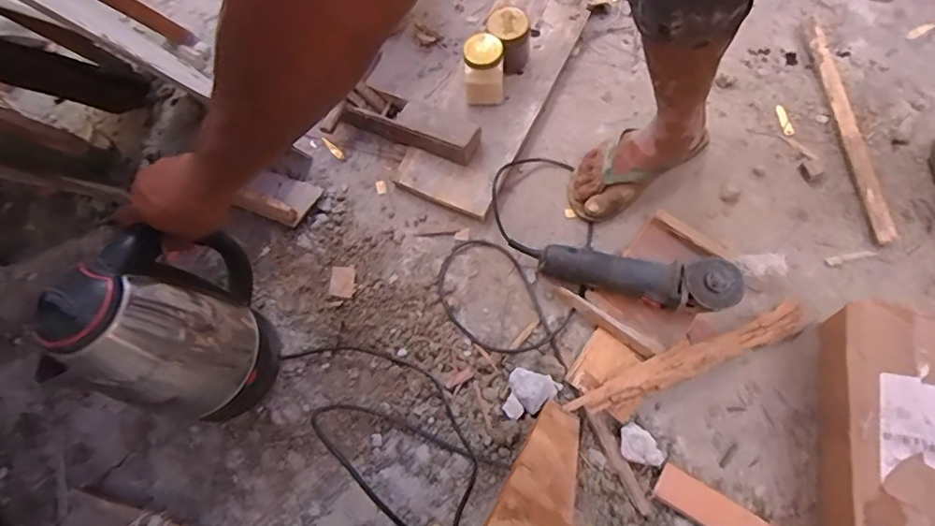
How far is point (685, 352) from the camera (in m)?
0.759
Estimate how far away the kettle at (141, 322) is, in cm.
59.6
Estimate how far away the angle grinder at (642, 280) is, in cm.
78.2
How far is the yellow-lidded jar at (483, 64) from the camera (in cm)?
88.7
